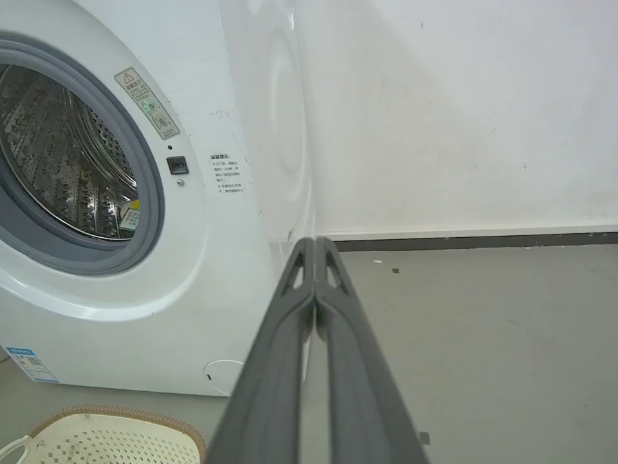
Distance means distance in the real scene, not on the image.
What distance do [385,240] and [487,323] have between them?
0.357 metres

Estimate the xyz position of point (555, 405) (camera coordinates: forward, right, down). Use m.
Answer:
(0.542, 0.435, 0.307)

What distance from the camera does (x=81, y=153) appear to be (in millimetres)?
739

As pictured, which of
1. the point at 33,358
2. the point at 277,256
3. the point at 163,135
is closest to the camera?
the point at 163,135

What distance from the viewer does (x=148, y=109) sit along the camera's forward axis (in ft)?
1.159

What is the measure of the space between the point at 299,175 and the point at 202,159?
32.4 cm

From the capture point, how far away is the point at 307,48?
0.743 metres

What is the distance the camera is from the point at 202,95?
32.0cm

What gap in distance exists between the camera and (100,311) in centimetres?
53.4

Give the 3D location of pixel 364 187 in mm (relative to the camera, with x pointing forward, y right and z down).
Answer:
(899, 157, -126)

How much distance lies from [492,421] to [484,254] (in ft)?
1.657

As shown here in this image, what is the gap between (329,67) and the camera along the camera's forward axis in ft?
2.483

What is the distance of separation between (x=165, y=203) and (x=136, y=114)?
0.373 feet

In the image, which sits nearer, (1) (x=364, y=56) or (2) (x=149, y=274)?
(2) (x=149, y=274)

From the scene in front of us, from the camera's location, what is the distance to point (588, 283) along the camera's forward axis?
0.773 m

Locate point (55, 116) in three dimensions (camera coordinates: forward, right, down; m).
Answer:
(0.693, -0.574, -0.261)

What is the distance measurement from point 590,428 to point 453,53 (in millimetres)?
778

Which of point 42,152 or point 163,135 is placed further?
point 42,152

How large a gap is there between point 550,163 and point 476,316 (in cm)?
45.1

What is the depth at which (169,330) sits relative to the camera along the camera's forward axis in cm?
51.8

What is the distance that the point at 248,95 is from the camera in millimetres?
354

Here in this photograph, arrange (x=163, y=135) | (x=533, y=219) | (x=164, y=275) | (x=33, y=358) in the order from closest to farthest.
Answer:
(x=163, y=135), (x=164, y=275), (x=33, y=358), (x=533, y=219)

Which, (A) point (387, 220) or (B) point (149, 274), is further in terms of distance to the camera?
(A) point (387, 220)
